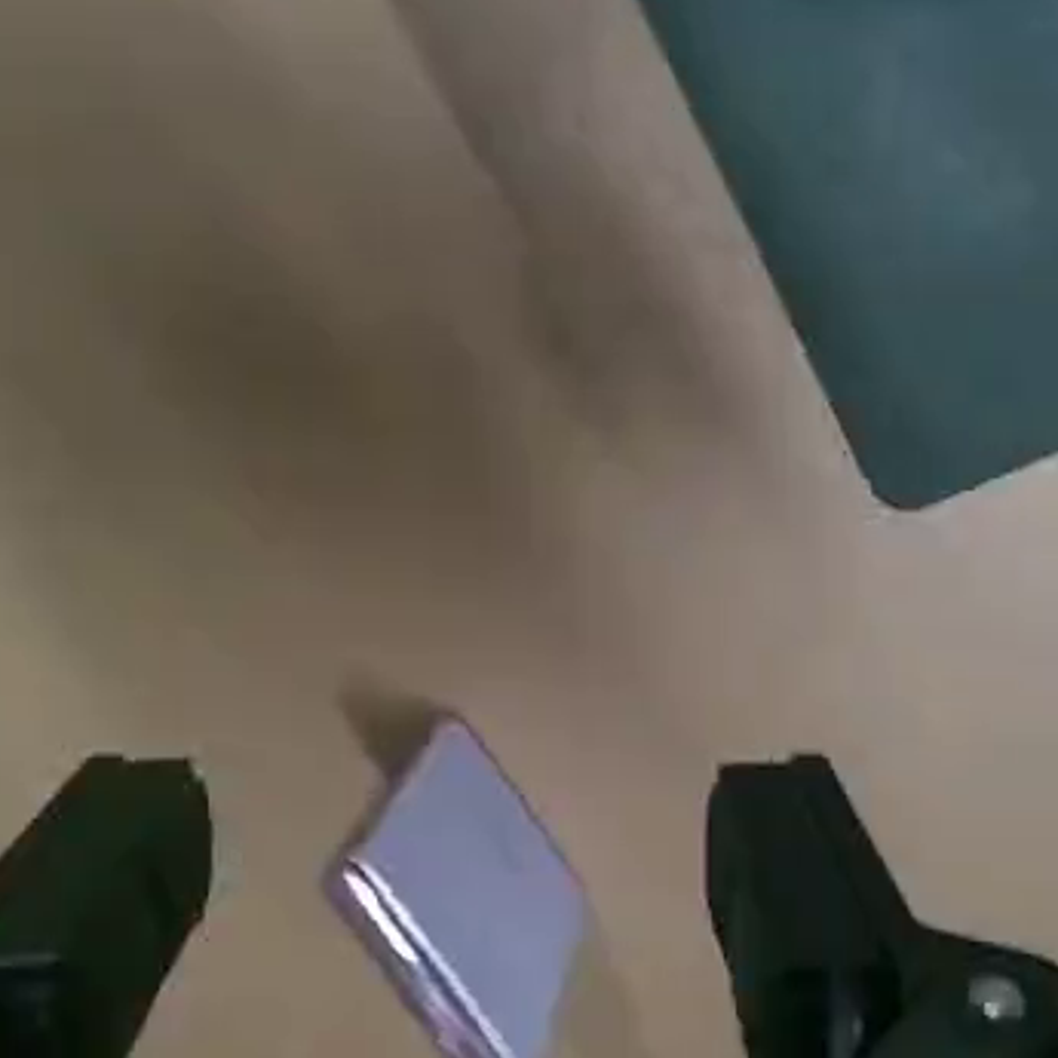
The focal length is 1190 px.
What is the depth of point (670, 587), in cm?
34.7
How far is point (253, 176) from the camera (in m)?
0.349
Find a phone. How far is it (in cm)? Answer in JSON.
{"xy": [467, 903], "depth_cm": 31.4}
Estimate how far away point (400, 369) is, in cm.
35.1
